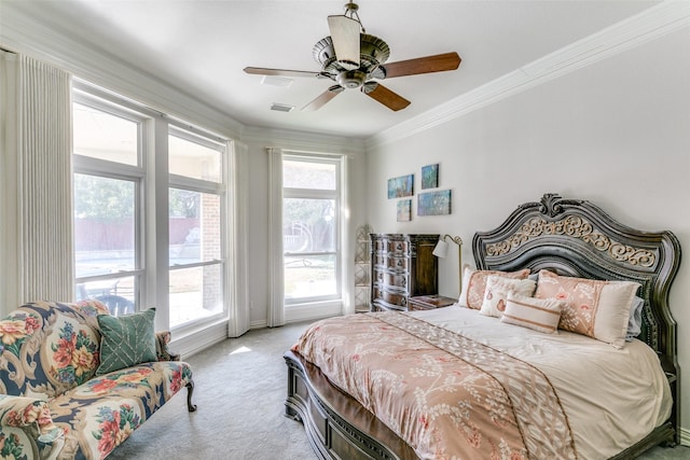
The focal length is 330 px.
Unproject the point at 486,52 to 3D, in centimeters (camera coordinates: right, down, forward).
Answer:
(120, -151, 284)

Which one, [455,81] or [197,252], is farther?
[197,252]

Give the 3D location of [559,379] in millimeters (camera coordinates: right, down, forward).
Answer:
(1119, 784, 1751)

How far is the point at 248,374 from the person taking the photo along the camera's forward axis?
137 inches

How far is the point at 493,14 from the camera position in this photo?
7.65ft

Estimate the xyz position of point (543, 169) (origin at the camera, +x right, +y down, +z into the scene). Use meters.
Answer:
(1.84, -0.56, 3.10)

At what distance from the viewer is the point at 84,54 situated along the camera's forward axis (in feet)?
8.93

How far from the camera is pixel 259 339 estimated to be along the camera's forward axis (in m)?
4.55

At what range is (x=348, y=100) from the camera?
3.89m

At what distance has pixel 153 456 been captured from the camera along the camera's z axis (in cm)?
219

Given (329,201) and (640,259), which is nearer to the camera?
(640,259)

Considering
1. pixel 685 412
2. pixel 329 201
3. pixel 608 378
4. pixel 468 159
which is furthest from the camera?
pixel 329 201

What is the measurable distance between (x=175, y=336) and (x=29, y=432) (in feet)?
8.13

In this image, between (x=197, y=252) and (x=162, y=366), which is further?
(x=197, y=252)

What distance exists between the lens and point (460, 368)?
1.72 m

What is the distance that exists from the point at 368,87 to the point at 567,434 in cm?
236

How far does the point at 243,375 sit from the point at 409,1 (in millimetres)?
3564

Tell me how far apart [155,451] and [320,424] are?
1134mm

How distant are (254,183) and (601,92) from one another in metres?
4.16

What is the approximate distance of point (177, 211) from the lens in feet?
13.0

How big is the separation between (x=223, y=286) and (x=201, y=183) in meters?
1.44

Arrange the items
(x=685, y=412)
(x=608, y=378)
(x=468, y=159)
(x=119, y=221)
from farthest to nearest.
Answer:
(x=468, y=159), (x=119, y=221), (x=685, y=412), (x=608, y=378)

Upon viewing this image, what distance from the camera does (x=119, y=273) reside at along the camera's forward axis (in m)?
3.24
